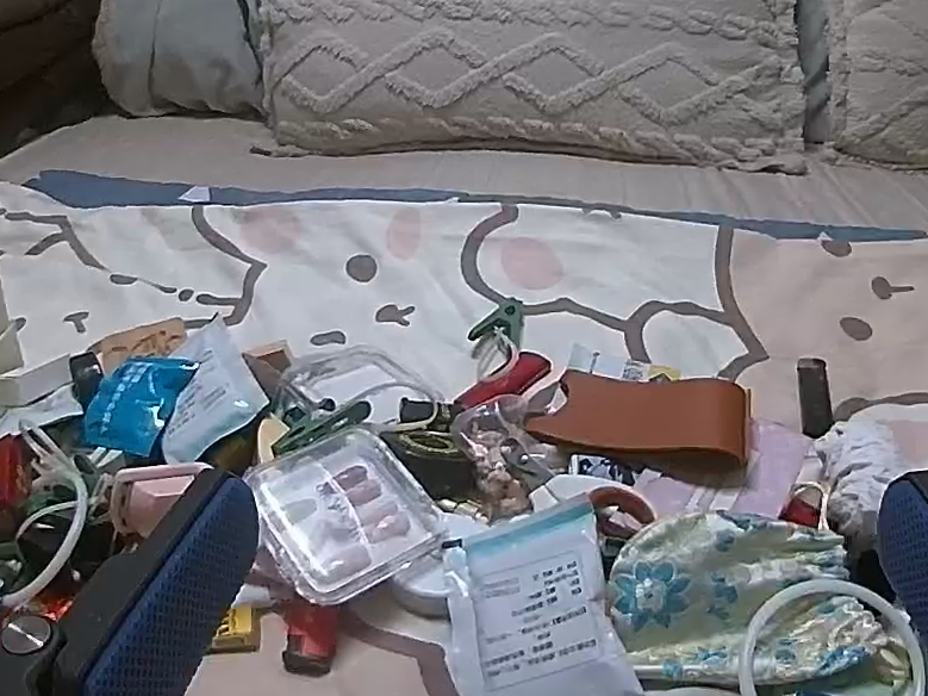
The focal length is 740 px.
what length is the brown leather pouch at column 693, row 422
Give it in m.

Estimated 0.104 metres.

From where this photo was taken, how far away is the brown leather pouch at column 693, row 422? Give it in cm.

Approximately 33.0 centimetres.

